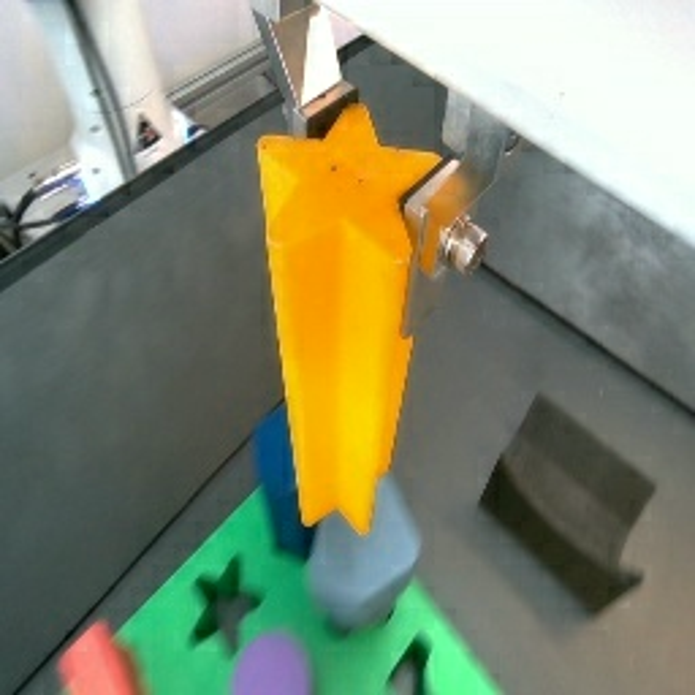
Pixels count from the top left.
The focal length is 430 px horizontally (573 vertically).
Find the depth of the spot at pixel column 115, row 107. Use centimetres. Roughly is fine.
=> 48 centimetres
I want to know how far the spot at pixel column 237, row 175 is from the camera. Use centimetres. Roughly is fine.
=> 44 centimetres
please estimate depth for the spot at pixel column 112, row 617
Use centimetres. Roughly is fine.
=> 37 centimetres
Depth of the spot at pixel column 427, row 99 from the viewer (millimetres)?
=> 592 millimetres
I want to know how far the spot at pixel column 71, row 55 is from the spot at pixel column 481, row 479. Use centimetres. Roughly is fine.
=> 55 centimetres
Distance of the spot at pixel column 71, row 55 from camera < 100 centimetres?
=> yep
